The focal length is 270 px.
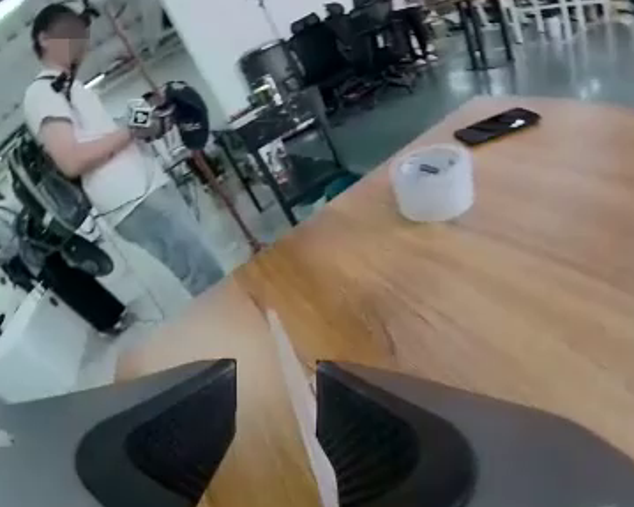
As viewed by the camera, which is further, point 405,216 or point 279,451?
point 405,216

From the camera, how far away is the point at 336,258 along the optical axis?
36.7 centimetres

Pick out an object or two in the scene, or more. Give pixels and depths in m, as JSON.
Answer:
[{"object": "card", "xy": [302, 408], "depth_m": 0.231}]

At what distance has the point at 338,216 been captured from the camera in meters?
0.437

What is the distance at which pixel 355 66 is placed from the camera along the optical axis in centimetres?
239.5

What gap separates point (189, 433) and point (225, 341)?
270mm

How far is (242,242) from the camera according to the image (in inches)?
84.09

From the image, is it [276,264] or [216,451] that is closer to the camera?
[216,451]

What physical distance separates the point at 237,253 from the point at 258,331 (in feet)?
5.932

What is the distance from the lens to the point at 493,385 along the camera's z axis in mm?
185

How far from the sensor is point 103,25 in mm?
2110

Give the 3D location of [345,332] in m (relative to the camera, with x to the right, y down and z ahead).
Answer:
(0.030, 0.083, 0.279)

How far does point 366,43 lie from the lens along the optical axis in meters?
2.321

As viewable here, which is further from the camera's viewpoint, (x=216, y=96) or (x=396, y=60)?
(x=396, y=60)

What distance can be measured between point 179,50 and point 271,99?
3572 millimetres

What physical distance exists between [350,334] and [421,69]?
371.7cm

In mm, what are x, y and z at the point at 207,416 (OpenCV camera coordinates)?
(-36, 57, 81)

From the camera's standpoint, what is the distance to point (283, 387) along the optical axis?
0.255 m
